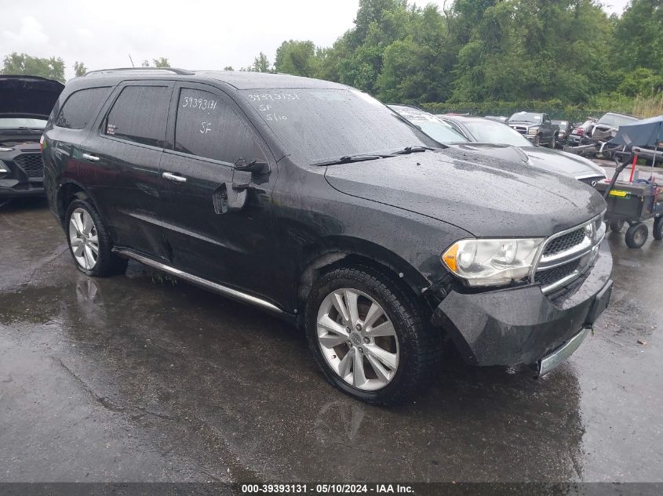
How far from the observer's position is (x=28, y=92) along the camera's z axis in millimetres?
8203

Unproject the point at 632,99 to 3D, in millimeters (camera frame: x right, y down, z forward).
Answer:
(21414, -10596, 36062)

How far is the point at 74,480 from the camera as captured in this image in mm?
2395

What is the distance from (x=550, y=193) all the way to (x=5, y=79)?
26.7 feet

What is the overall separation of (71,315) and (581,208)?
3.89 meters

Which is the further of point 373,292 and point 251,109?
point 251,109

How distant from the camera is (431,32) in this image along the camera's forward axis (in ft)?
177

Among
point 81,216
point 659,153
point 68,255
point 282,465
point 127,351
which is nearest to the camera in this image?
point 282,465

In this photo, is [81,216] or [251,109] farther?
[81,216]

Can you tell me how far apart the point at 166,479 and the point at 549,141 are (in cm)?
2319

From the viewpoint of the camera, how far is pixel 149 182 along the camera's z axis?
3898 mm

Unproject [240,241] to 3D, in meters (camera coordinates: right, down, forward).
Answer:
(-0.61, -0.04, 3.38)

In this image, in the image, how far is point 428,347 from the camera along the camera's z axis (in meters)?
2.68

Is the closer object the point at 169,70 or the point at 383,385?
the point at 383,385

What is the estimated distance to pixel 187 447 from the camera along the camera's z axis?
2.61m

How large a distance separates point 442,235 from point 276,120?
4.90 feet

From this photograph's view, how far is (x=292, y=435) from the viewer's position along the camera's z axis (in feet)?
8.94

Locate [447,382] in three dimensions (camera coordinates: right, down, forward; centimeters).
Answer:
(74, 87, 325)

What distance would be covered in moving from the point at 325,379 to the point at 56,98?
7866 millimetres

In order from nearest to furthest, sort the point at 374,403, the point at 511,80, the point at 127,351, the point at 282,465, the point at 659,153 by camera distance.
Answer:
the point at 282,465 → the point at 374,403 → the point at 127,351 → the point at 659,153 → the point at 511,80

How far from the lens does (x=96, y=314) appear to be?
421 cm

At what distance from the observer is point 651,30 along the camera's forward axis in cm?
3909

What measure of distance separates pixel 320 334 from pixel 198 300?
1.82m
